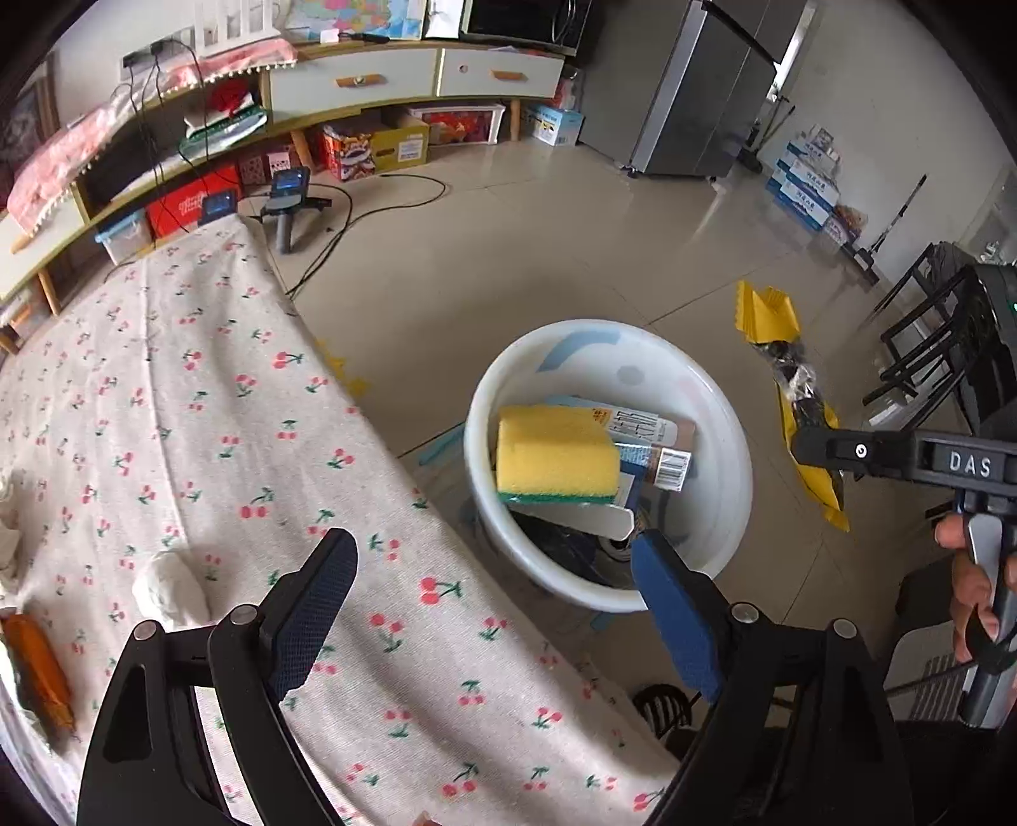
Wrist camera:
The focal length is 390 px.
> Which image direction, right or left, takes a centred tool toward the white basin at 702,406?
right
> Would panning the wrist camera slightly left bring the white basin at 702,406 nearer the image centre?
no
